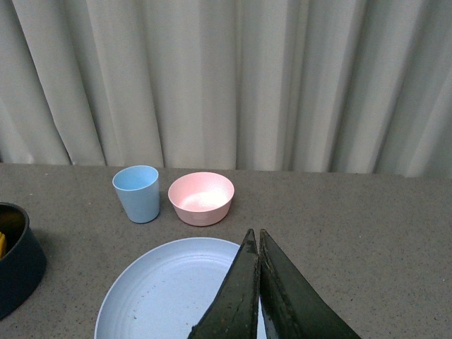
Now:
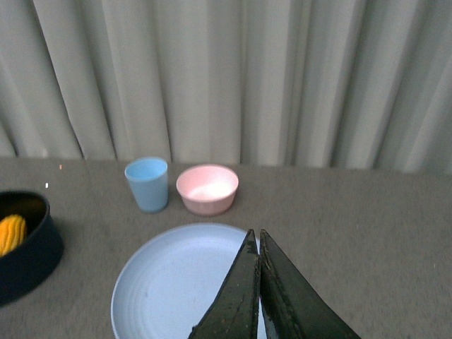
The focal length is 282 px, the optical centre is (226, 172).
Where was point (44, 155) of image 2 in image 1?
[30, 160]
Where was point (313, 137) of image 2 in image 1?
[311, 141]
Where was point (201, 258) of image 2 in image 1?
[195, 275]
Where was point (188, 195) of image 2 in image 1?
[181, 204]
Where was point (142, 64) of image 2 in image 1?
[131, 65]
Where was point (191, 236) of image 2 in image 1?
[183, 251]
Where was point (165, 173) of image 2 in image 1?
[156, 181]
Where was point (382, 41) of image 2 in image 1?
[384, 40]
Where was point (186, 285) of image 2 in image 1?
[179, 306]
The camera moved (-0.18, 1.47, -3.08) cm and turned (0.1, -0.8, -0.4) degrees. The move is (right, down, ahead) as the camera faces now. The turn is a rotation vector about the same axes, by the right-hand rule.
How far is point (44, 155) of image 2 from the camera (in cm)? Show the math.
Match in image 1: (30, 160)
Lens distortion: small
With the camera's turn undone = (30, 160) rotated by (-0.1, 0.8, 0.4) degrees = (36, 159)
Shift in x = 36 - 44 = -8 px, too small to triangulate
Depth ≈ 73.1 cm
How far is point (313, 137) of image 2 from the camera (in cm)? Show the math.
Match in image 1: (311, 141)
Lens distortion: small
With the camera's turn undone = (311, 141) rotated by (-0.1, 0.8, 0.4) degrees = (316, 142)
Shift in y = 142 - 137 = 5 px, too small to triangulate
Depth ≈ 66.1 cm
